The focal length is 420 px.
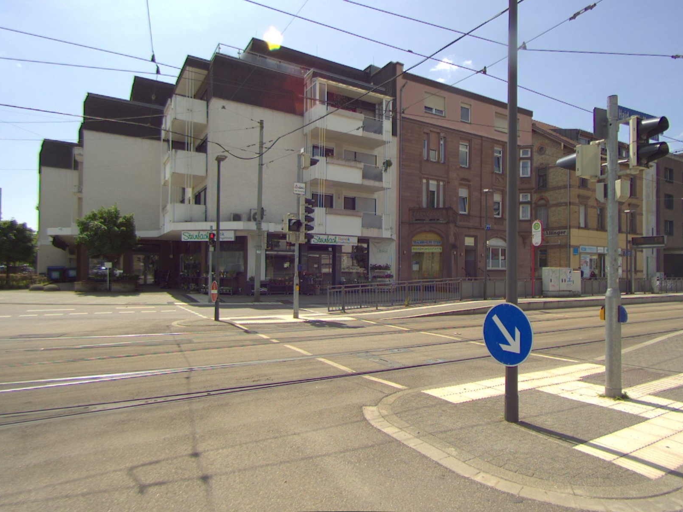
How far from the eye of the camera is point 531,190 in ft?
136

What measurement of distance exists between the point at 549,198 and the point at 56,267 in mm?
45734

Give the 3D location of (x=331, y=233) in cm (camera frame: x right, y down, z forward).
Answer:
(-54, -124, 2394)

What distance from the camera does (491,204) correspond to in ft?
108

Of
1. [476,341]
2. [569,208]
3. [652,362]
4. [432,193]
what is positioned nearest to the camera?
[652,362]

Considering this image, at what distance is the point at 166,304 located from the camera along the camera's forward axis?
1685 centimetres

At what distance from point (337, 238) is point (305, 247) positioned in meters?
2.06

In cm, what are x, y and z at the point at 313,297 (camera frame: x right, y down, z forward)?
(-143, 200, 2134)

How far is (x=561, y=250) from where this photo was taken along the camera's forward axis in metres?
38.8

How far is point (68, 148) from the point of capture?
3933 cm

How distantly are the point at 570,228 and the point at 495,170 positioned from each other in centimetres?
1128

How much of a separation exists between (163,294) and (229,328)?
12048 millimetres

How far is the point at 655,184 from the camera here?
153ft

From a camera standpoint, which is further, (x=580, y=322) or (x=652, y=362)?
(x=580, y=322)

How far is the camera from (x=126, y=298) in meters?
18.8

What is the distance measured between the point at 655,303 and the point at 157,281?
92.4 feet

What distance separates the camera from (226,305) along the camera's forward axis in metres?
16.6

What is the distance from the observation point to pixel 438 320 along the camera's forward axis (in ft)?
38.8

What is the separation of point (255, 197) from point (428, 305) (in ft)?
41.4

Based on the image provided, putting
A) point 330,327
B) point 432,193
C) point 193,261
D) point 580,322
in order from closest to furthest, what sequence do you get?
point 330,327, point 580,322, point 193,261, point 432,193

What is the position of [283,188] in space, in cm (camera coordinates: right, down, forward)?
(-336, -372, 2427)

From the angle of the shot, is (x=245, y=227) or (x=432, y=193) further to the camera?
(x=432, y=193)

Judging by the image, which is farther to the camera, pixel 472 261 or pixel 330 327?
pixel 472 261
